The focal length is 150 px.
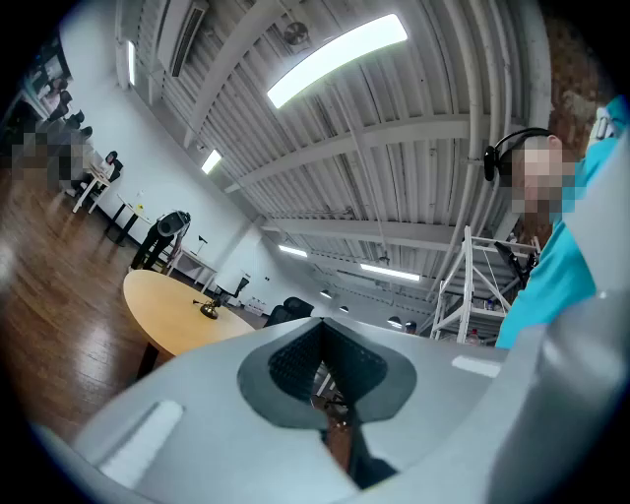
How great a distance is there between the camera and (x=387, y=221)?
2.606m

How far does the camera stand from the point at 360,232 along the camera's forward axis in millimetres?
2769

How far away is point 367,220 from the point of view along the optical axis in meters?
2.797

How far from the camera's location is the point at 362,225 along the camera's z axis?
281.0cm
